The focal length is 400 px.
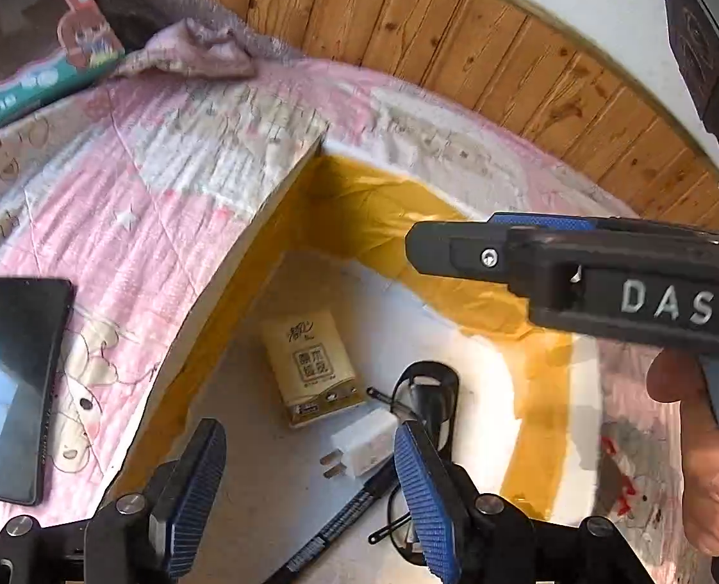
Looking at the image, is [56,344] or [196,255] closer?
[56,344]

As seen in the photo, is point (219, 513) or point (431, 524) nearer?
point (431, 524)

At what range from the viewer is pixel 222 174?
35.6 centimetres

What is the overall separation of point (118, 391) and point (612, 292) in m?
0.275

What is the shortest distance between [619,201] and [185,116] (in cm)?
74.0

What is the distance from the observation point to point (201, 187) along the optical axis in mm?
339

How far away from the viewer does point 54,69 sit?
27.9 centimetres

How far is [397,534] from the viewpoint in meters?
0.233

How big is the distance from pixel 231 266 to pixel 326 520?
176 mm

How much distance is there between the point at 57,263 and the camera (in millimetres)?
253

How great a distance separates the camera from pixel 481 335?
1.112 feet

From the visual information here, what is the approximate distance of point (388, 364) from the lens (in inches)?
12.00

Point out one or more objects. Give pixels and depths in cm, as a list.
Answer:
- white foam box (374, 193): 25.9 cm
- black pen (329, 533): 22.0 cm
- white charger (364, 443): 24.8 cm
- crumpled pink cloth (188, 52): 37.2 cm
- wood-panelled wall (438, 33): 46.6 cm
- black phone (9, 392): 18.7 cm

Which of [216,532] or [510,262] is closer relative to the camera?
[510,262]

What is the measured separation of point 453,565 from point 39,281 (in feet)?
1.072

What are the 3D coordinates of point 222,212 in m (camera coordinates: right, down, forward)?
(-0.120, -0.072, 0.332)

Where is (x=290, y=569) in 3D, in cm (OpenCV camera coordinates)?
(-3.9, 17.4, 20.0)

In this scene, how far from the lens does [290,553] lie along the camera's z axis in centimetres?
21.0
